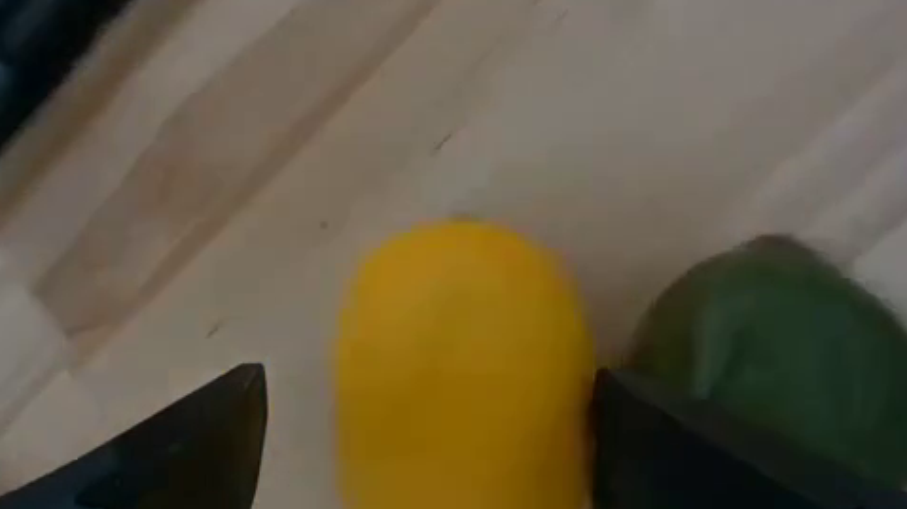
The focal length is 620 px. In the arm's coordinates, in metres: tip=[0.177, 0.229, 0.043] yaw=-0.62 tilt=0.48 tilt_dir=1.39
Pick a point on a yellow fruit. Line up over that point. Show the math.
Yellow fruit: at (462, 354)
Spot straight below the gripper: (442, 397)
Gap right in the image ~ 0.004 m
Gap up in the image ~ 0.008 m
Image right, in the arm's axes = (cos(yaw), sin(yaw)) = (cos(-0.62), sin(-0.62)) = (0.814, -0.581)
Image up, in the arm's axes = (-sin(yaw), cos(yaw)) = (0.581, 0.814)
Move = gap right * image right + gap up * image up = 0.004 * (0.814, -0.581) + 0.008 * (0.581, 0.814) = (0.008, 0.004) m
Target = tip + move = (0.177, 0.229) + (0.008, 0.004) = (0.185, 0.233) m
Distance to move = sqrt(0.008**2 + 0.004**2) = 0.009 m
Lined up already (within 0.02 m)? 0.009 < 0.02, so yes
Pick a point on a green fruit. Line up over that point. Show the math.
Green fruit: at (769, 339)
Spot straight below the gripper: (442, 397)
Gap right in the image ~ 0.055 m
Gap up in the image ~ 0.011 m
Image right, in the arm's axes = (cos(yaw), sin(yaw)) = (cos(-0.62), sin(-0.62)) = (0.814, -0.581)
Image up, in the arm's axes = (-sin(yaw), cos(yaw)) = (0.581, 0.814)
Move = gap right * image right + gap up * image up = 0.055 * (0.814, -0.581) + 0.011 * (0.581, 0.814) = (0.051, -0.023) m
Target = tip + move = (0.177, 0.229) + (0.051, -0.023) = (0.228, 0.206) m
Distance to move = sqrt(0.051**2 + (-0.023)**2) = 0.056 m
Lined up already (within 0.02 m)? 0.056 >= 0.02, so no
